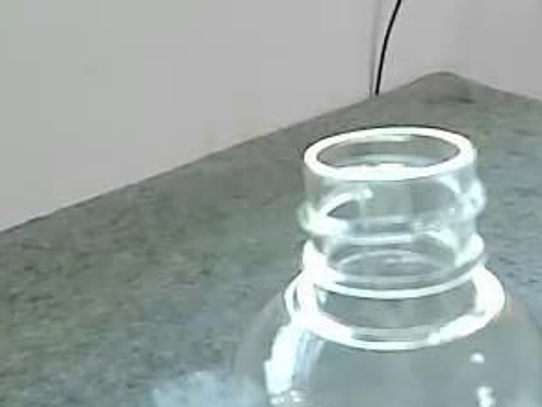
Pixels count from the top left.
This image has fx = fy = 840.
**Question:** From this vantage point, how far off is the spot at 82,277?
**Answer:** Its depth is about 0.461 m.

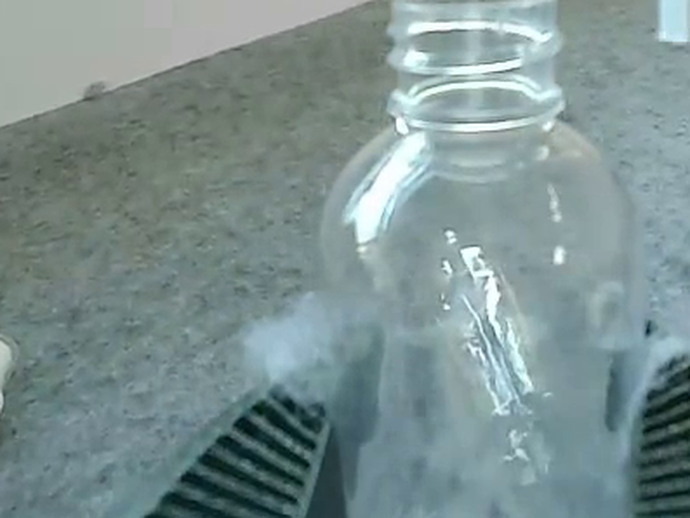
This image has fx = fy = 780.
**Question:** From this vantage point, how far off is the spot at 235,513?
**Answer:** Its depth is about 0.097 m.

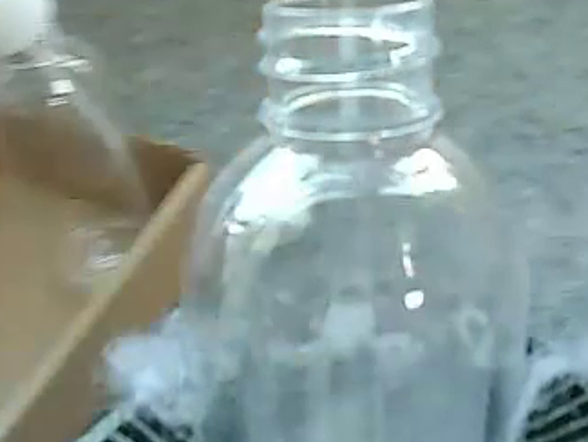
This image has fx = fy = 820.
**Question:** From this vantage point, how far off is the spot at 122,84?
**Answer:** Its depth is about 0.362 m.

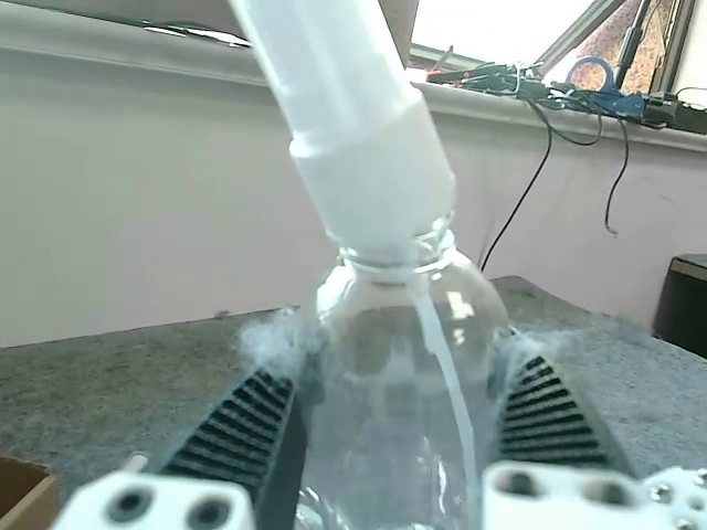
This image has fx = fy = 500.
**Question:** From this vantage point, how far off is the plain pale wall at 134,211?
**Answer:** Its depth is about 0.426 m.

